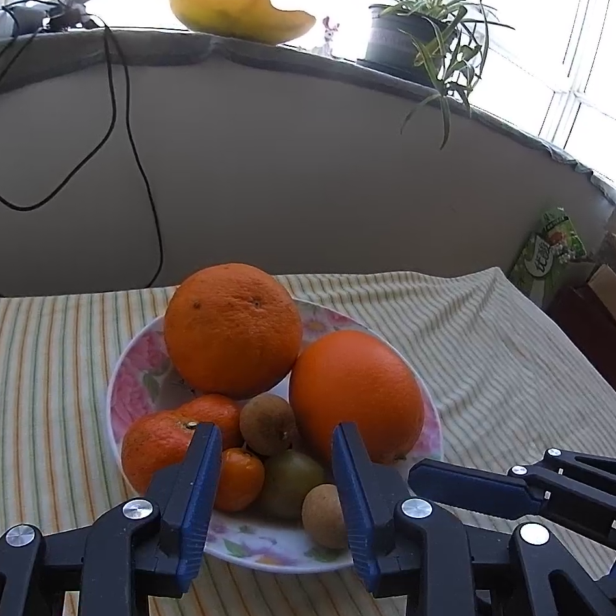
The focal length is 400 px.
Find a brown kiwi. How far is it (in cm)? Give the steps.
Position in the image: (268, 422)
Endpoints: (257, 395), (278, 453)
Apparent size = sqrt((278 - 257)^2 + (453 - 395)^2) = 62 px
Actual size ≈ 2.7 cm
Depth = focal length * actual size / apparent size = 400 * 2.7 / 62 = 17.4 cm
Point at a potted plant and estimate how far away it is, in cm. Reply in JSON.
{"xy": [431, 38], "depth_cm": 37.4}
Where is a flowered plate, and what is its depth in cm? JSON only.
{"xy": [145, 384], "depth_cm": 19.8}
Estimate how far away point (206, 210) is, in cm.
47.1
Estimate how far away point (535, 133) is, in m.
1.513
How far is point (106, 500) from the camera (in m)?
0.167
